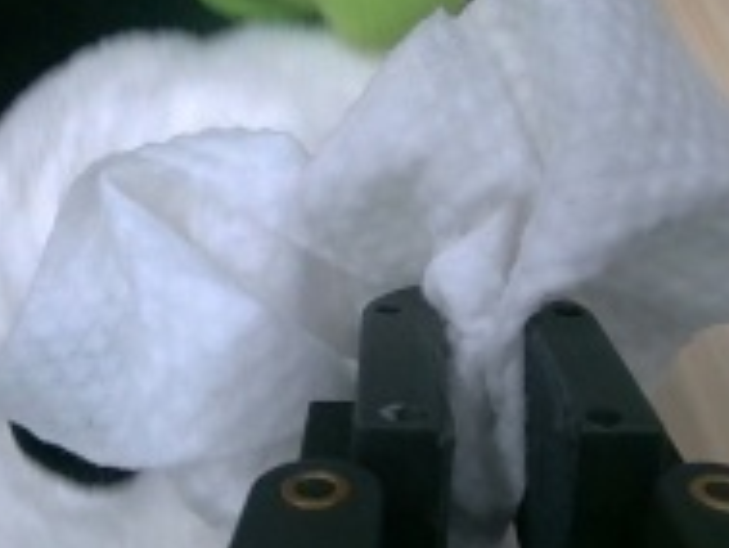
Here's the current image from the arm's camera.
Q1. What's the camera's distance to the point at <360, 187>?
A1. 10.0 cm.

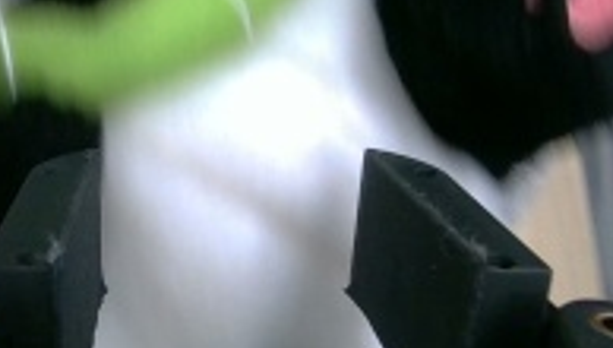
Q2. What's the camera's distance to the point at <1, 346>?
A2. 6.7 cm.

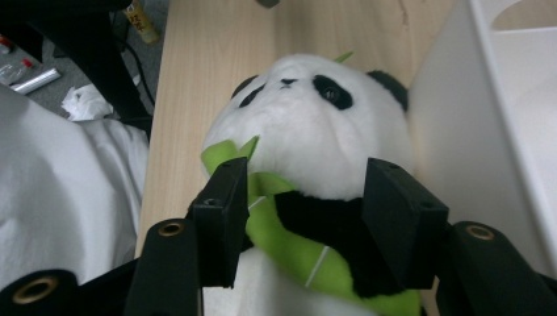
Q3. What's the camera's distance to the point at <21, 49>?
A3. 120.0 cm.

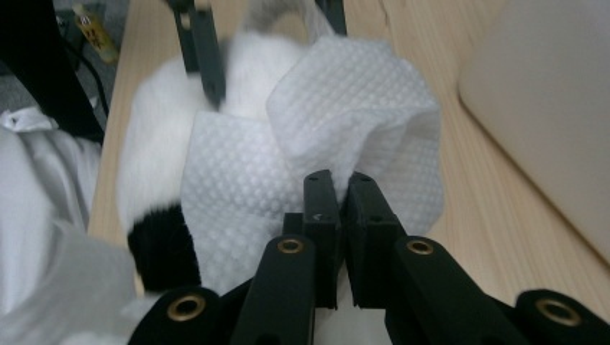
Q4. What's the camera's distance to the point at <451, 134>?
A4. 26.5 cm.

